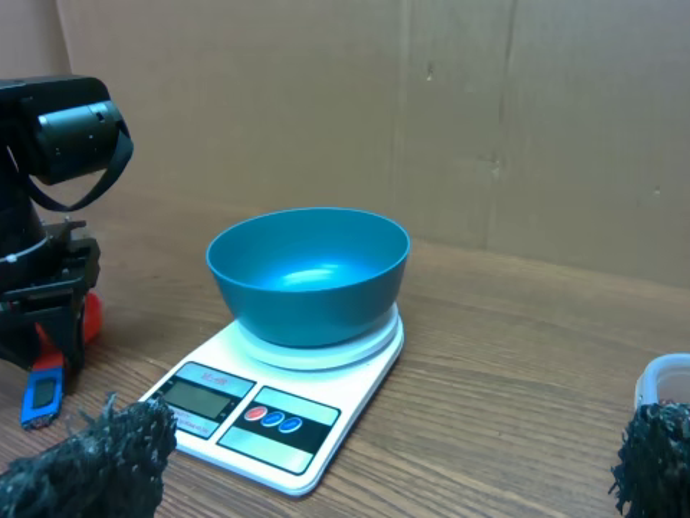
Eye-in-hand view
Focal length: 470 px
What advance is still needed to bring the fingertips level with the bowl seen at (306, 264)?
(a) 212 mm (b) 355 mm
b
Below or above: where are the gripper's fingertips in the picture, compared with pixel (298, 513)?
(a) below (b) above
b
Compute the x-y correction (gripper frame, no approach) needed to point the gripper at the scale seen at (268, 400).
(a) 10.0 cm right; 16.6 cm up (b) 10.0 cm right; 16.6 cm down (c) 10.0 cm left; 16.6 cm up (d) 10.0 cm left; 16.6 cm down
d
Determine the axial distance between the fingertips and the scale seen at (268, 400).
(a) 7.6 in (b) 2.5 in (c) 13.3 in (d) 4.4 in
a
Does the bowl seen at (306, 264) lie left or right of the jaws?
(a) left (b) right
a
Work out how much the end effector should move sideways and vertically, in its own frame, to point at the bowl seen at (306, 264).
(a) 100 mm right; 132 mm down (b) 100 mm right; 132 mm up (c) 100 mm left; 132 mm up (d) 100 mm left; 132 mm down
d
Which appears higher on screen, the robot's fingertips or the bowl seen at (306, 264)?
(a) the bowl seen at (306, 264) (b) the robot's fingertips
a
